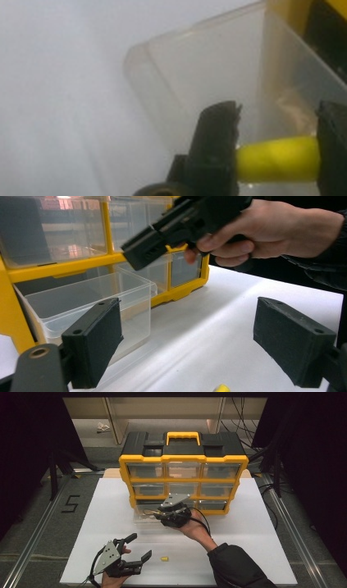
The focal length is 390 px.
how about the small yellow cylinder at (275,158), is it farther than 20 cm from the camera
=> no
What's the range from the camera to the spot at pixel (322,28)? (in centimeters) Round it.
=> 21
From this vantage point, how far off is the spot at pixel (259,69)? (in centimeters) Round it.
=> 22
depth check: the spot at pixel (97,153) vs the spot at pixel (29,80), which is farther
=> spot at pixel (29,80)
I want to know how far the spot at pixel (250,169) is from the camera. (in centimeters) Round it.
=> 9
